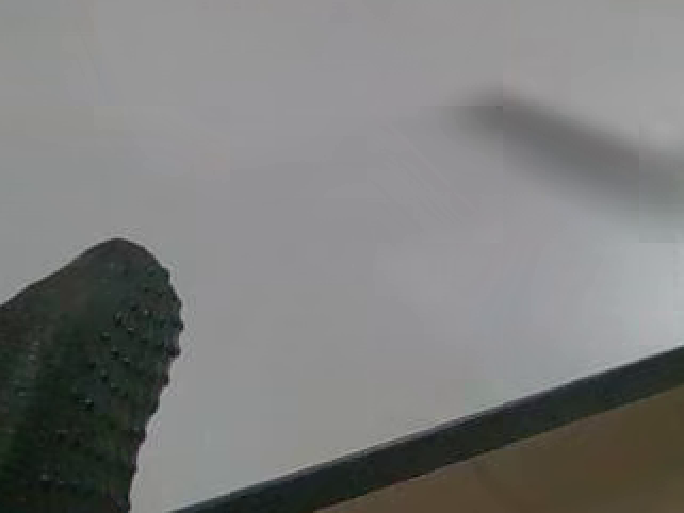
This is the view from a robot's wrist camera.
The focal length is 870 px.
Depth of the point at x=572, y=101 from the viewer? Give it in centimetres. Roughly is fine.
29 centimetres
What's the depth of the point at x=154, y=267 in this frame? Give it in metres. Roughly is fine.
0.10 metres
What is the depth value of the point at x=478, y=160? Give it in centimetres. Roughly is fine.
26 centimetres
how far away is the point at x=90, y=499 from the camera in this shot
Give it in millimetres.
75 millimetres
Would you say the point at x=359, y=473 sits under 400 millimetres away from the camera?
yep
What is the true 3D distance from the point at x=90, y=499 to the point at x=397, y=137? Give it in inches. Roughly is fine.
8 inches
